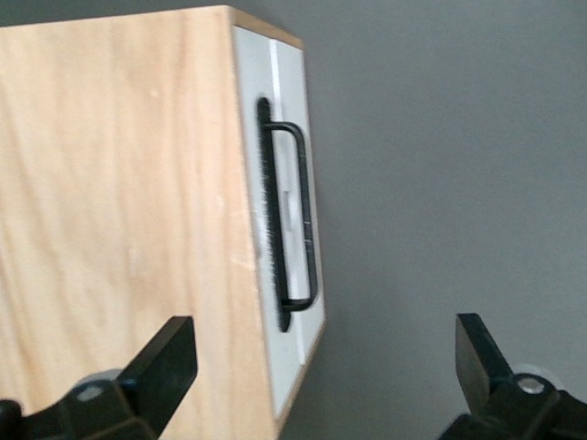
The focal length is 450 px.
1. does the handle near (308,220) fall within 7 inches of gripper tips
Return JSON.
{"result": false}
